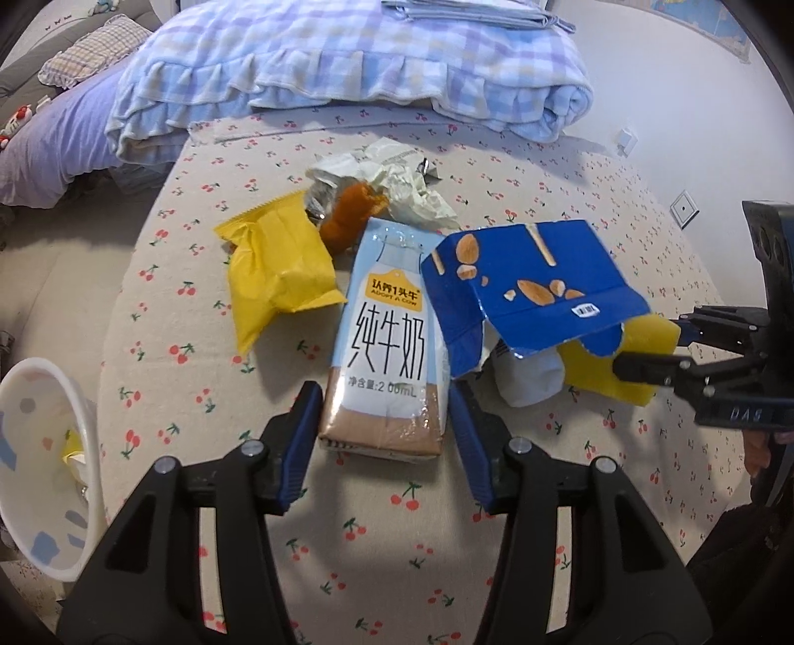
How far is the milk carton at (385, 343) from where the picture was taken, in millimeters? 127 mm
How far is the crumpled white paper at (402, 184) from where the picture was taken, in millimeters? 185 mm
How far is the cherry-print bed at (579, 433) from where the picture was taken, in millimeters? 157 mm
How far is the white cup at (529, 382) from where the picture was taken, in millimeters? 142 mm
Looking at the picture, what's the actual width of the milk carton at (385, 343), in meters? 0.049 m
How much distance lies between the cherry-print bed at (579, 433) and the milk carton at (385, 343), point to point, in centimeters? 14.5 cm
